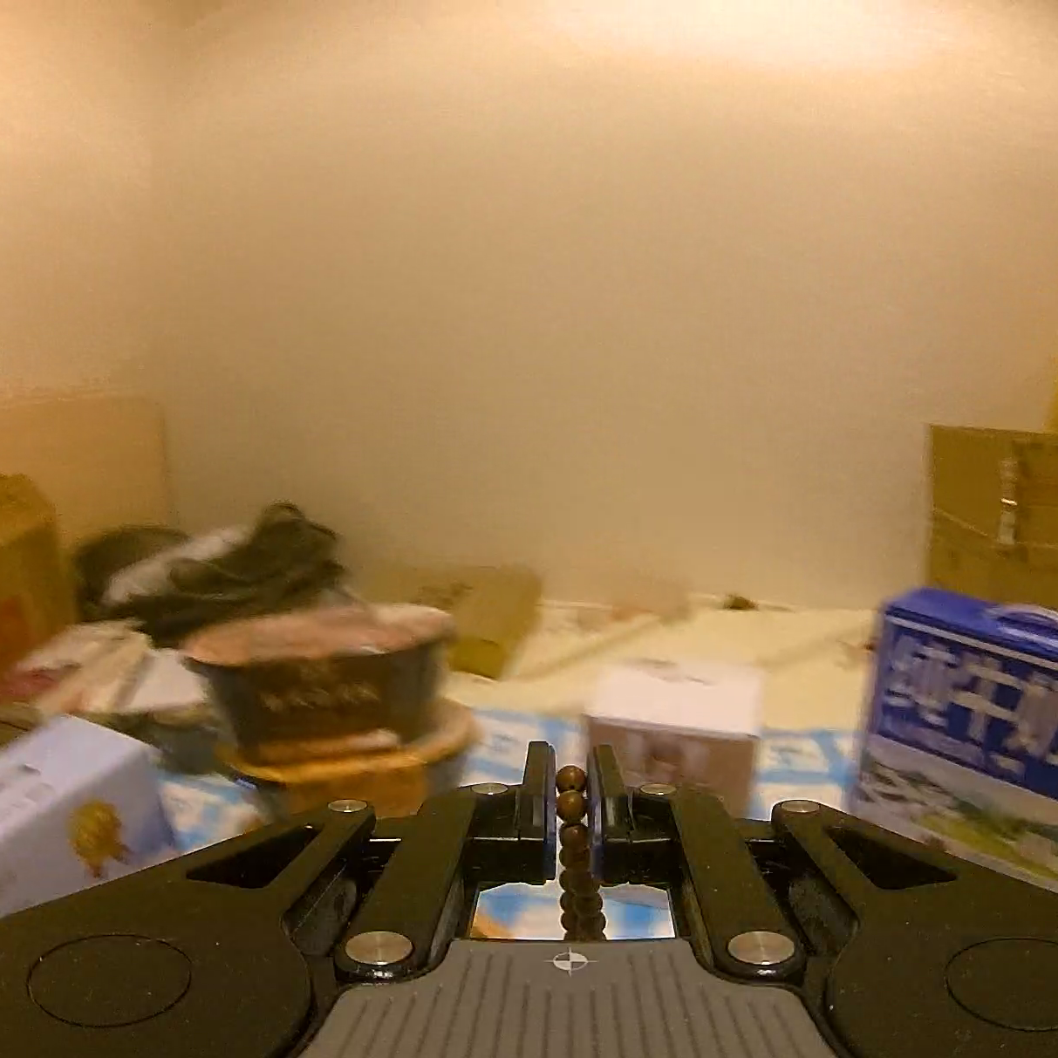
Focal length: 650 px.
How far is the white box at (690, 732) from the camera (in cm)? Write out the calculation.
True size ≈ 13.0 cm
Edge pixels: (585, 716), (757, 743)
Size in the image = sqrt((757 - 585)^2 + (743 - 716)^2) = 174 px
Distance = focal length * true size / size in the image = 650 * 13.0 / 174 = 48.6 cm
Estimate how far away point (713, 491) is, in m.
1.216
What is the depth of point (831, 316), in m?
1.078
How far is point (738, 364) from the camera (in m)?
1.135
